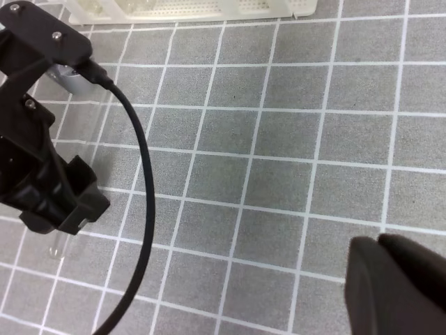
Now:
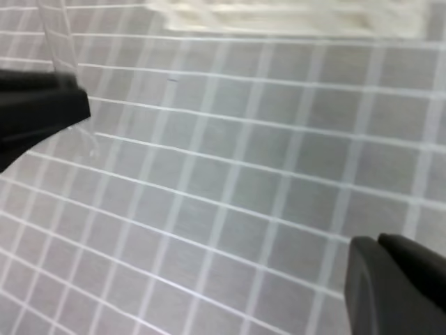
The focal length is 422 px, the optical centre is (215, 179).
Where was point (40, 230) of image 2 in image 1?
out of view
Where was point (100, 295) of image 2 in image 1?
out of view
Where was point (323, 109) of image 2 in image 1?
[233, 89]
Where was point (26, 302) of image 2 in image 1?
out of view
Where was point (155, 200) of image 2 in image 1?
hidden
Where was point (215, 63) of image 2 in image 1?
[125, 53]
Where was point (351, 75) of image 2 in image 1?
[256, 54]
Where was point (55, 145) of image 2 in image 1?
out of view
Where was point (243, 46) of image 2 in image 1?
[152, 35]
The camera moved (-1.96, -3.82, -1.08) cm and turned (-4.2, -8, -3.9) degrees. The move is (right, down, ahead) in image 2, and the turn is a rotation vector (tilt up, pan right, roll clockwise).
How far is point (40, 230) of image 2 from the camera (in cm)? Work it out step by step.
Same point in image 1: out of view, so can't triangulate
Depth ≈ 45.0 cm
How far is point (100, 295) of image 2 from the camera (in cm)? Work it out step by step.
Same point in image 1: out of view, so can't triangulate
Depth ≈ 39.1 cm
